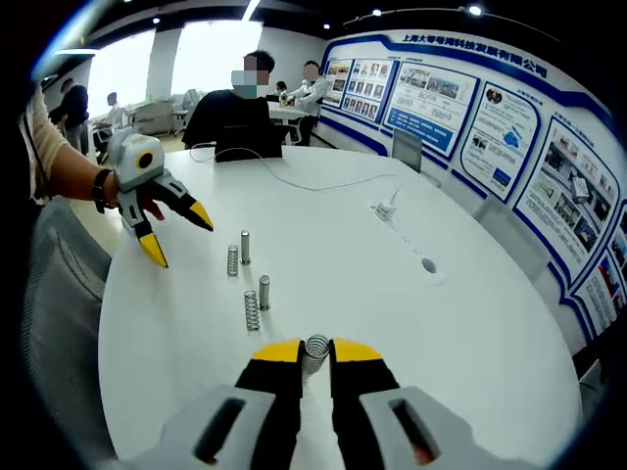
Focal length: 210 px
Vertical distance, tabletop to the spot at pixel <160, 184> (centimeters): 10.5
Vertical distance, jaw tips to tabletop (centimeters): 11.2
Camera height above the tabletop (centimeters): 23.7
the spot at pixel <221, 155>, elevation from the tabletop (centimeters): 1.8
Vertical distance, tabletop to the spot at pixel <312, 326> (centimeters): 0.0
